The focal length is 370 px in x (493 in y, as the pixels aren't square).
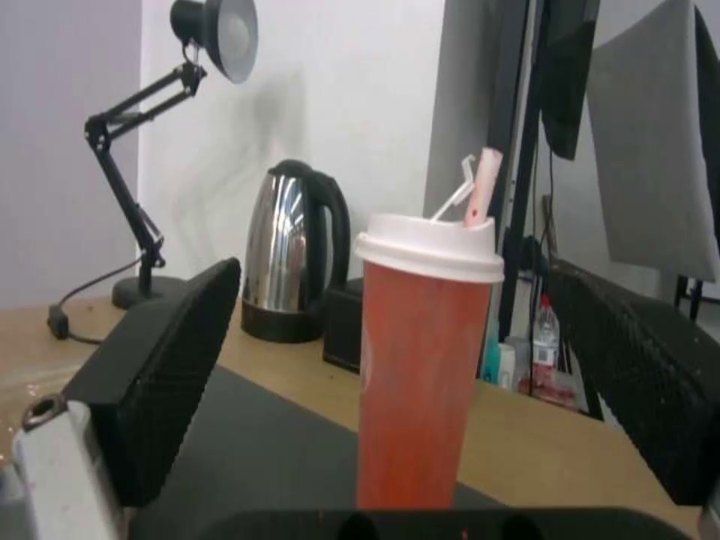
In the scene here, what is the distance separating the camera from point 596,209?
7.228 ft

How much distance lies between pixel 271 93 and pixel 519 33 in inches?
19.68

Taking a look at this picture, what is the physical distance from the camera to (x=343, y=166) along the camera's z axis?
28.15 inches

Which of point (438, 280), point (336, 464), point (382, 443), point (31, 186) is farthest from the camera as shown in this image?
point (31, 186)

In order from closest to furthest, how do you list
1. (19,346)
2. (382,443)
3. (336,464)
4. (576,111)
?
(382,443)
(336,464)
(19,346)
(576,111)

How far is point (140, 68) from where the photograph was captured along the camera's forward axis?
0.98m

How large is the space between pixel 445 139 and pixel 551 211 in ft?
6.00

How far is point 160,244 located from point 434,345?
27.60 inches

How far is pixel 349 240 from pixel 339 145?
18.3 cm

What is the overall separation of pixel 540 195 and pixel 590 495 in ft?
6.91

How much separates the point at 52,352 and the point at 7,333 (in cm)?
10.3

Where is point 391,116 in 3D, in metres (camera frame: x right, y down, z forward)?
(0.052, -0.208, 0.658)

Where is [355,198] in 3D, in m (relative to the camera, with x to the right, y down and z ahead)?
(-0.013, -0.104, 0.706)

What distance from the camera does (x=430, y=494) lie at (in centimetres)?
20.6

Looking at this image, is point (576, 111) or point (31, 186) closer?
point (576, 111)

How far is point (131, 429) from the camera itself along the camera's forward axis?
2.75 inches

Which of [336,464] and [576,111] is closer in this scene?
[336,464]

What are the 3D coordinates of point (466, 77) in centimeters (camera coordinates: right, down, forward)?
(20.4, -28.5, 71.8)

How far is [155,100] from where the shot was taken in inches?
38.66

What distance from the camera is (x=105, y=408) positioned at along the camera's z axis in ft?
0.22

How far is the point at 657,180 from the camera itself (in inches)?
47.97

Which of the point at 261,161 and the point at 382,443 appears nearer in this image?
the point at 382,443

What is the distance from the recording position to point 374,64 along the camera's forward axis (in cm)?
66.7
